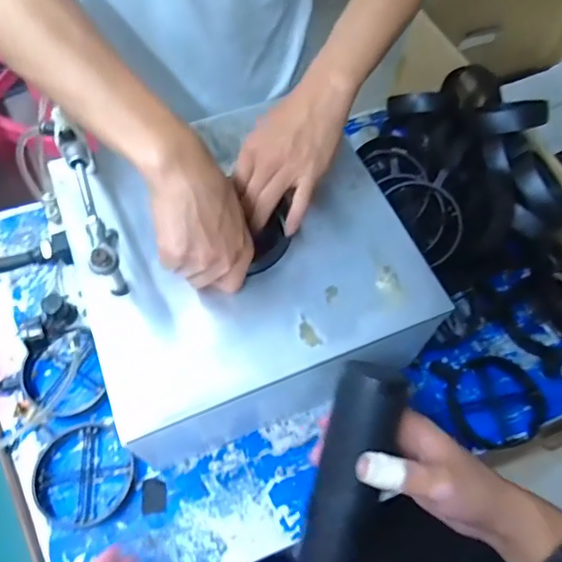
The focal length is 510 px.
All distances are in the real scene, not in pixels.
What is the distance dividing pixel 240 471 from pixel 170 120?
35.8 centimetres

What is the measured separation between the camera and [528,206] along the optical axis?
58.2cm

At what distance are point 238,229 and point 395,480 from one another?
0.720ft

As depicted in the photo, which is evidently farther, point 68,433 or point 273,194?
point 68,433

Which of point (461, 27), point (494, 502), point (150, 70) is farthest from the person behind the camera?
point (461, 27)

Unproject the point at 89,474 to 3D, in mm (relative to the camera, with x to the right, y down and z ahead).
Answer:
(-197, 199, 525)

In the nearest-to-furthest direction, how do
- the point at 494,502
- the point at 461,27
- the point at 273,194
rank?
the point at 494,502 → the point at 273,194 → the point at 461,27

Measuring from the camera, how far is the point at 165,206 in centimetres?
37.9

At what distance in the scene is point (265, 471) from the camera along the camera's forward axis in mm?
535

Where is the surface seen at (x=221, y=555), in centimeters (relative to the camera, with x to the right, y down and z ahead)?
(-5.8, 26.7, 49.5)

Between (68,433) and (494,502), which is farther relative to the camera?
(68,433)

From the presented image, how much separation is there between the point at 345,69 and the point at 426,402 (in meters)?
0.363

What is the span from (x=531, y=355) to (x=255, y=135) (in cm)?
41.0

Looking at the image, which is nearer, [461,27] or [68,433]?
[68,433]

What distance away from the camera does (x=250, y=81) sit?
65.3cm

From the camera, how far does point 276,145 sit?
0.459m

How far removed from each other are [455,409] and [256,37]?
0.494 meters

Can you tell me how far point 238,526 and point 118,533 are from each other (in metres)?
0.120

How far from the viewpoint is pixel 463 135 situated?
2.097 ft

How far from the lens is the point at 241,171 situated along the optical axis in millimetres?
465

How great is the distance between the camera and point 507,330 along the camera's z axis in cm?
61.3

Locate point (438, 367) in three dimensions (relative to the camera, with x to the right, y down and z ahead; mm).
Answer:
(181, 100, 585)

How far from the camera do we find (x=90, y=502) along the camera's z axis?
51.3 centimetres
